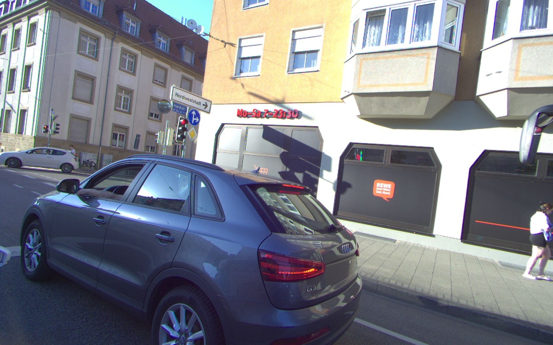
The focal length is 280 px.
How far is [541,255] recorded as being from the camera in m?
5.91

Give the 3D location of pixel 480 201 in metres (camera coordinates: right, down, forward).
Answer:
(5.44, 0.55, 7.63)

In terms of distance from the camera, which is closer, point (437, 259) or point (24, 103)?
point (437, 259)

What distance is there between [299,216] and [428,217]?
6.72 m

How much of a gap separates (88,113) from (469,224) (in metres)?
27.2

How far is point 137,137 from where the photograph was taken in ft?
82.2

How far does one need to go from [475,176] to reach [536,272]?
261cm

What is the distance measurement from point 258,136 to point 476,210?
7463 millimetres

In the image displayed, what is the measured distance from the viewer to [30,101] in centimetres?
2168

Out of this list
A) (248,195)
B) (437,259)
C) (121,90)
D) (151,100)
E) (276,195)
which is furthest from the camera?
(151,100)

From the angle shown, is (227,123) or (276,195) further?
(227,123)

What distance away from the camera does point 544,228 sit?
5818 millimetres

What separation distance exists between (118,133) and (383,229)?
25698 millimetres

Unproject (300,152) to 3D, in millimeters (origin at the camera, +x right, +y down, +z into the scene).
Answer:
(812, -984, 10308)

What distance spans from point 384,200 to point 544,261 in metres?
3.79

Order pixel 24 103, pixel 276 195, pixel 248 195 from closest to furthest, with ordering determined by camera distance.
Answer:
pixel 248 195 < pixel 276 195 < pixel 24 103

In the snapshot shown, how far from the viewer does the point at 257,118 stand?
11.2 m

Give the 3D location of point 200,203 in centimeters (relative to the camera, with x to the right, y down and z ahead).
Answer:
(-96, 28, 351)

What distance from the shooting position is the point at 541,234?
19.4ft

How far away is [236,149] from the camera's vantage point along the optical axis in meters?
11.7

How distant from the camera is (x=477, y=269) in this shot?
628cm

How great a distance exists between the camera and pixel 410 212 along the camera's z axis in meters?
8.44
